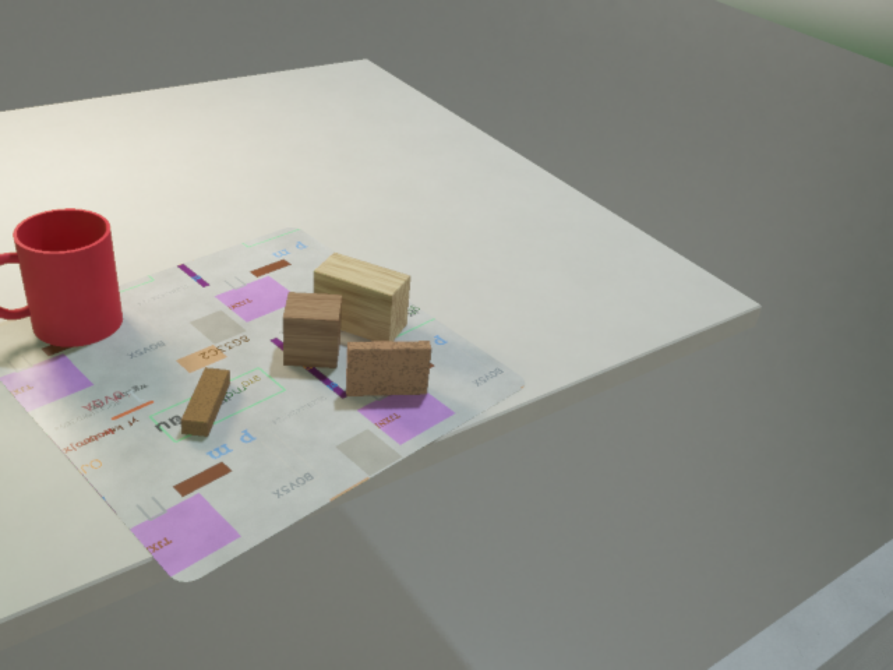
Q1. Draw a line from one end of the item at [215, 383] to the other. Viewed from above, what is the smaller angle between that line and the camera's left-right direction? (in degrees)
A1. 86°

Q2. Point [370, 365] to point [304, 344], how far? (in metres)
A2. 0.07 meters

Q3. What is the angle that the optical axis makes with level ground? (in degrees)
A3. 35°

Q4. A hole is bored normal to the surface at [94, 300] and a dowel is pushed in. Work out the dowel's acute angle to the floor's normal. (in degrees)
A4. 90°

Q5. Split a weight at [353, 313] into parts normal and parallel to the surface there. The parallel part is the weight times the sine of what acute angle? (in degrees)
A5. 90°

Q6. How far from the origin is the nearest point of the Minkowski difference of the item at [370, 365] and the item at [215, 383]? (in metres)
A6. 0.10 meters

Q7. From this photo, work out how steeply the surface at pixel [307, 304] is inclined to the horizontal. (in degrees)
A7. 0°

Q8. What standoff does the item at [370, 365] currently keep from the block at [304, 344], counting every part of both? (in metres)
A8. 0.03 meters

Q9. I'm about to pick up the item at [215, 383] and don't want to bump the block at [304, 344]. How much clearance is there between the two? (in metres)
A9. 0.05 meters

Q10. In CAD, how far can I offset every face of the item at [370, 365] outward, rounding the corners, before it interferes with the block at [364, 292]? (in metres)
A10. 0.06 meters

